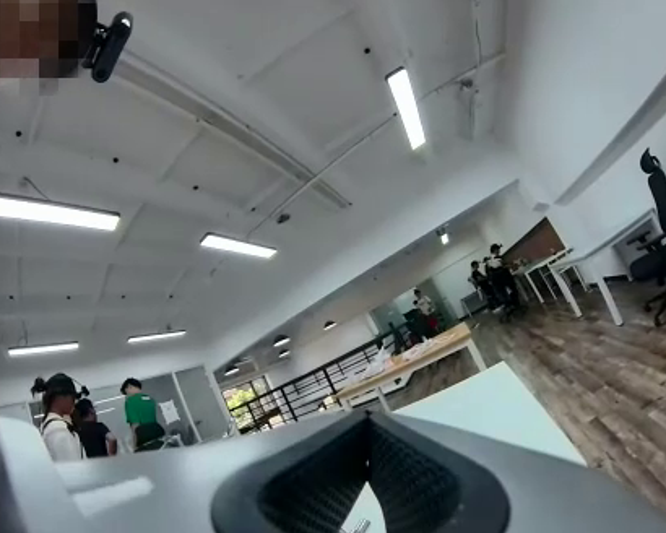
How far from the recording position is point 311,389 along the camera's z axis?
472.9 centimetres

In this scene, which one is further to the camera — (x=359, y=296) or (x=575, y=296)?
(x=359, y=296)

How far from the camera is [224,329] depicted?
18.716 feet

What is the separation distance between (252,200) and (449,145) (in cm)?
332.2

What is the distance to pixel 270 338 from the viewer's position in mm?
5261

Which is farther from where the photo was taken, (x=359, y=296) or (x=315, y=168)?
(x=359, y=296)

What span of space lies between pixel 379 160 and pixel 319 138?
1.16m

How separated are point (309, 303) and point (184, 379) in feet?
11.54

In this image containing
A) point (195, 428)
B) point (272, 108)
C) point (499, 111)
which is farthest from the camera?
point (195, 428)

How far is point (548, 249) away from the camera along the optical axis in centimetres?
344.2

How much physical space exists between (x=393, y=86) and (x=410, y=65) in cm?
77.8

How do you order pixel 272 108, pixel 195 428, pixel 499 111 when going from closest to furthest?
pixel 272 108, pixel 499 111, pixel 195 428

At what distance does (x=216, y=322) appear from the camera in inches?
229.61

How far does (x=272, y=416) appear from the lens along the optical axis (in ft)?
15.27

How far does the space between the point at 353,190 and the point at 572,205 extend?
11.323 ft

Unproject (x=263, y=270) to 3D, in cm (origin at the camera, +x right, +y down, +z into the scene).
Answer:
(-147.3, 7.4, 520.3)

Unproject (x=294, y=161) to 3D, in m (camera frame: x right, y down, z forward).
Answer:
(-0.499, -1.319, 3.017)

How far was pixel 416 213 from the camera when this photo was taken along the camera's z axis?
3.85 m

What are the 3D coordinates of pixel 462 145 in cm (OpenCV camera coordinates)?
(210.0, -210.4, 357.9)

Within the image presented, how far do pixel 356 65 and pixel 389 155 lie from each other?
5.411ft

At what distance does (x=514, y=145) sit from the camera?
296.1 cm

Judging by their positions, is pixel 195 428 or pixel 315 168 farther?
pixel 195 428

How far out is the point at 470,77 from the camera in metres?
2.11
